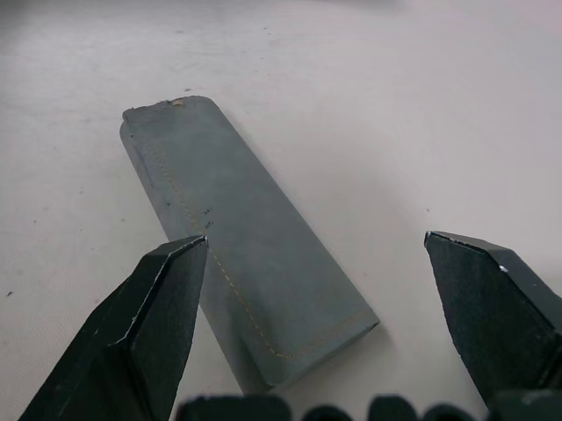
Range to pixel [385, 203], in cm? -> 13.5 centimeters
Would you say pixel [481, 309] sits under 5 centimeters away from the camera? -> no
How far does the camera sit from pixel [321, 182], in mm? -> 138 millimeters
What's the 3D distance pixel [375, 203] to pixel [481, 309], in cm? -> 7.3 centimeters
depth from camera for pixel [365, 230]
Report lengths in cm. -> 12.3 centimeters
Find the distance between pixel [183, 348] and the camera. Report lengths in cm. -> 7.3 centimeters
